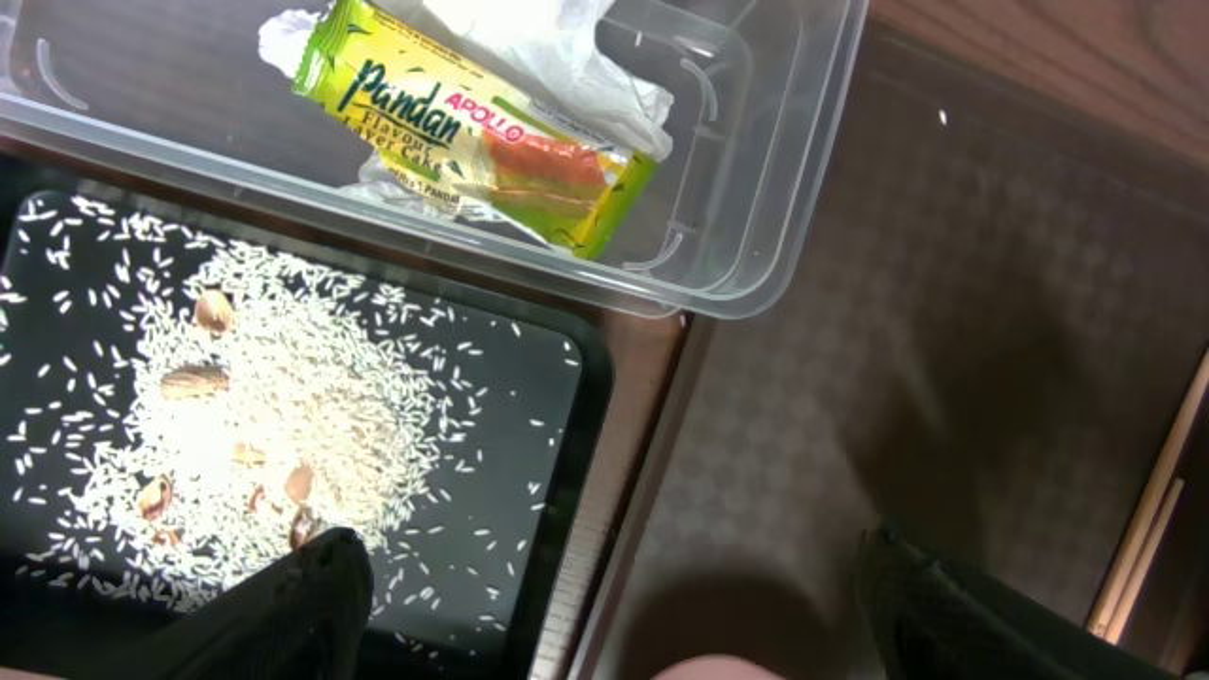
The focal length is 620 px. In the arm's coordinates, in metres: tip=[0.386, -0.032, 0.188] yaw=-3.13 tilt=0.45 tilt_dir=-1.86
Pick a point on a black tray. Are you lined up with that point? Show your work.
Black tray: pixel (548, 388)
Spot straight below the gripper: (547, 402)
Gap right in the picture ≈ 0.001 m
Gap up in the picture ≈ 0.007 m
Picture right, in the arm's axes = (cos(yaw), sin(yaw)) = (cos(-3.13), sin(-3.13)) = (-1.000, -0.012)
Picture up, in the arm's axes = (-sin(yaw), cos(yaw)) = (0.012, -1.000)
Move = gap right · picture right + gap up · picture up = 0.001 · (-1.000, -0.012) + 0.007 · (0.012, -1.000) = (-0.001, -0.007) m
Target = tip + move = (0.386, -0.032) + (-0.001, -0.007) = (0.385, -0.039) m
Distance to move = √((-0.001)² + (-0.007)²) = 0.007 m
Lined up (within 0.02 m)? 0.007 < 0.02, so yes
